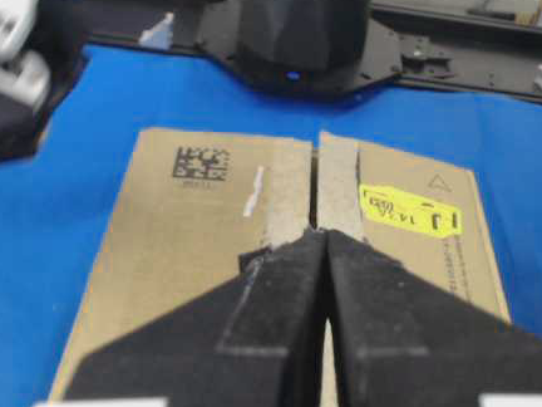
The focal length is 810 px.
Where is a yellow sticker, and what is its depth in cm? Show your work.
Location: (409, 210)
Edge pixels: (360, 197), (463, 228)
Size in the image = sqrt((463 - 360)^2 + (228 - 197)^2) = 108 px
True size ≈ 6.2 cm
Depth = focal length * true size / size in the image = 810 * 6.2 / 108 = 46.5 cm
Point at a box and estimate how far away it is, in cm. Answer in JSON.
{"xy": [172, 263], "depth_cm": 40.3}
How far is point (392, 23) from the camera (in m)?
0.940
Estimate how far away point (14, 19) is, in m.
0.333
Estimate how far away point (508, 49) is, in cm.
93.5
